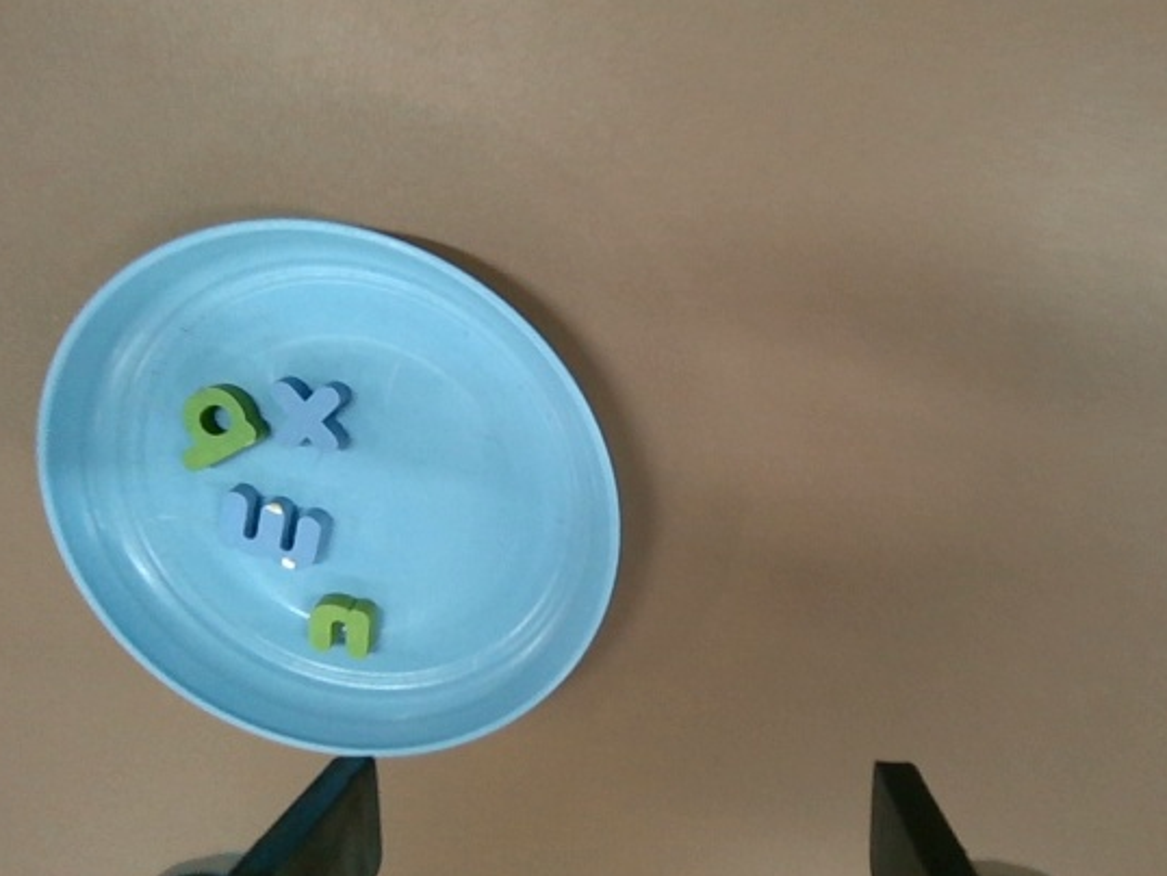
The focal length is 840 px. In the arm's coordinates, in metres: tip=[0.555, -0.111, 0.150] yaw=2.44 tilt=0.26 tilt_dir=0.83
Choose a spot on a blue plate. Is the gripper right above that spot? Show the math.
Blue plate: at (460, 508)
Spot straight below the gripper: (652, 514)
Error right in the image ≈ -0.071 m
Error up in the image ≈ 0.005 m
Image right, in the arm's axes = (cos(yaw), sin(yaw)) = (cos(2.44), sin(2.44)) = (-0.764, 0.645)
Image up, in the arm's axes = (-sin(yaw), cos(yaw)) = (-0.645, -0.764)
Move = error right * image right + error up * image up = -0.071 * (-0.764, 0.645) + 0.005 * (-0.645, -0.764) = (0.051, -0.050) m
Target = tip + move = (0.555, -0.111) + (0.051, -0.050) = (0.606, -0.161) m
Distance to move = sqrt(0.051^2 + (-0.050)^2) = 0.071 m
Lined up (within 0.02 m)? 0.071 >= 0.02, so no
